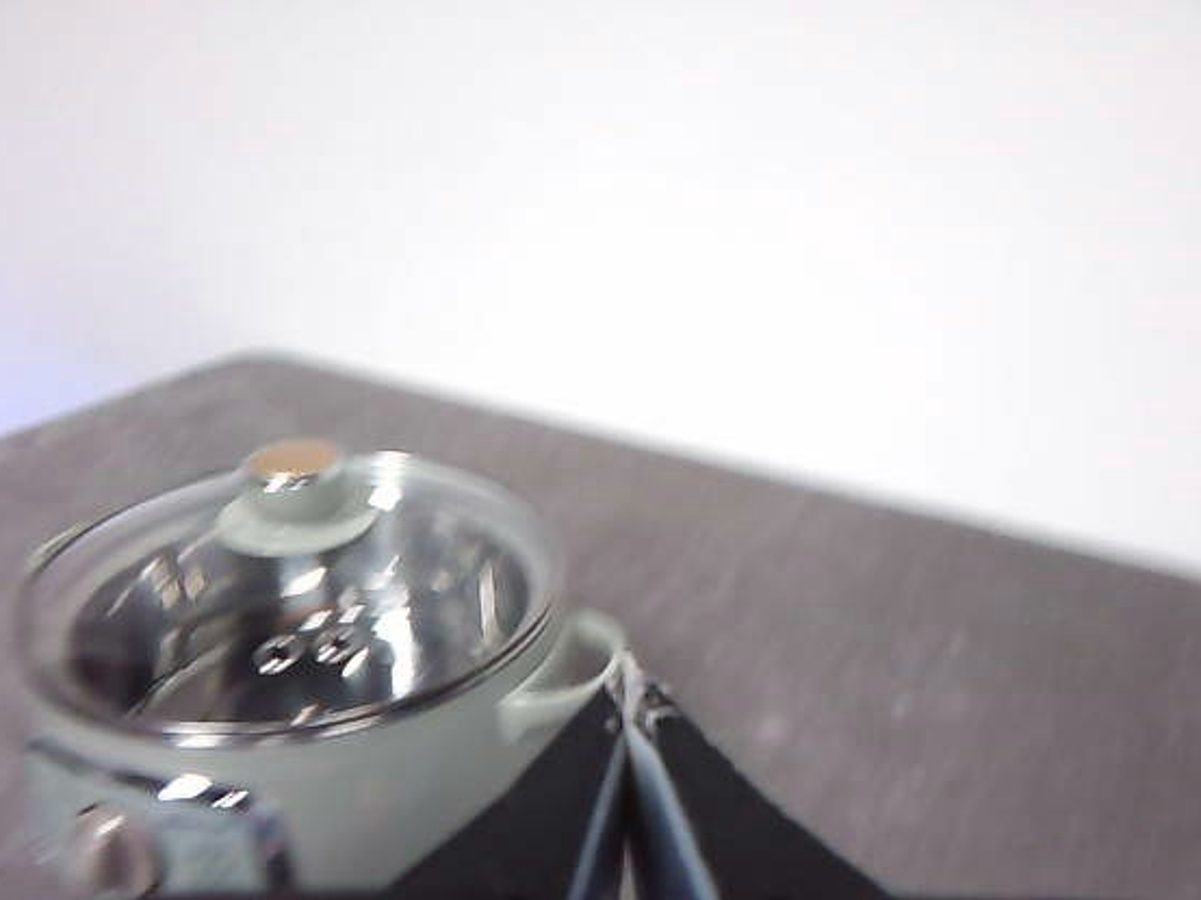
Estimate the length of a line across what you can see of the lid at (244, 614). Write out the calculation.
True size ≈ 22.8 cm
Edges: (42, 696), (523, 503)
Size in the image = √((523 − 42)² + (696 − 503)²) = 518 px
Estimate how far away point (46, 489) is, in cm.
81.5
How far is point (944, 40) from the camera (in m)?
0.682
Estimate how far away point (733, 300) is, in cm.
84.3
